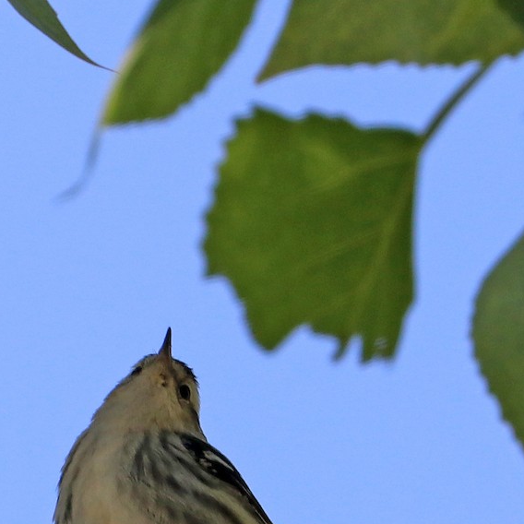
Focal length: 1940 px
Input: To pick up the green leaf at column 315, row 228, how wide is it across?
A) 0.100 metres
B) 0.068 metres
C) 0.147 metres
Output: B)
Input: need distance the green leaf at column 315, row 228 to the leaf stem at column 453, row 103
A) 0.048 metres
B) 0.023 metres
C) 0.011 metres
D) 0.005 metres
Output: A)
